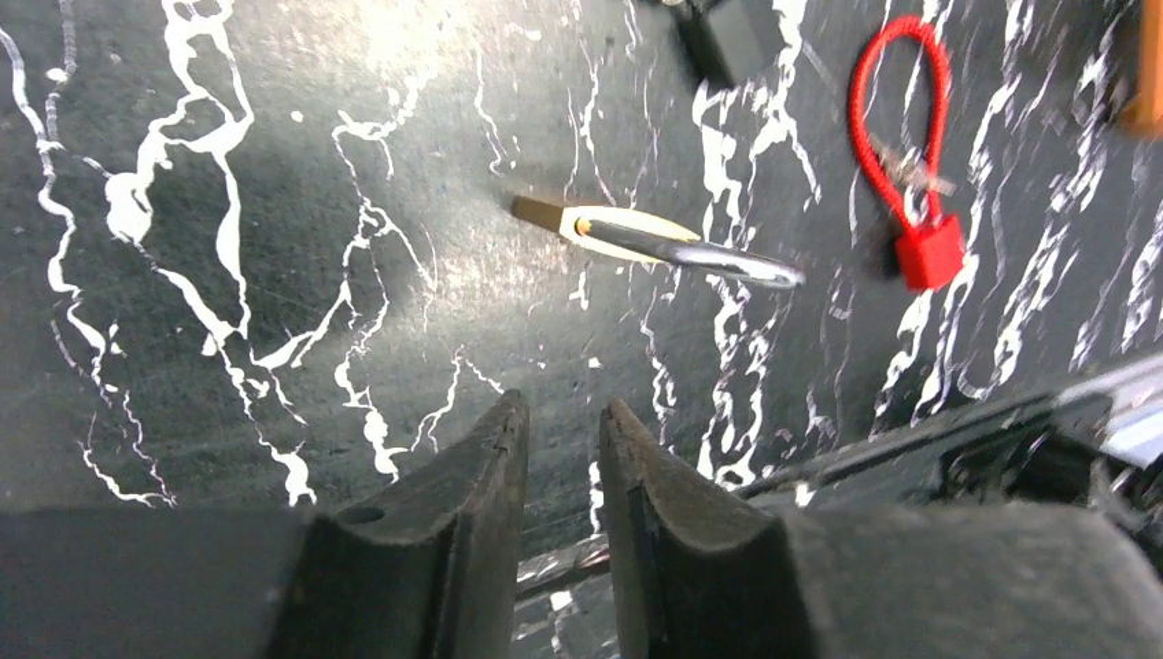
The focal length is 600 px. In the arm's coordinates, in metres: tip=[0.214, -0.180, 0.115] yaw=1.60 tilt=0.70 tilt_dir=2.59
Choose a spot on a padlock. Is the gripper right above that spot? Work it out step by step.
Padlock: at (930, 246)
Where the gripper would land: (459, 309)
Offset right in the picture ≈ 0.247 m
Offset up in the picture ≈ 0.013 m
Picture right, in the arm's axes = (cos(yaw), sin(yaw)) = (cos(1.60), sin(1.60)) = (-0.029, 1.000)
Picture up, in the arm's axes = (-sin(yaw), cos(yaw)) = (-1.000, -0.029)
Move = offset right × picture right + offset up × picture up = 0.247 × (-0.029, 1.000) + 0.013 × (-1.000, -0.029) = (-0.020, 0.247) m
Target = tip + move = (0.214, -0.180) + (-0.020, 0.247) = (0.194, 0.067) m
Length of the move = √((-0.020)² + 0.247²) = 0.248 m
Lined up (within 0.02 m)? 0.248 ≥ 0.02, so no
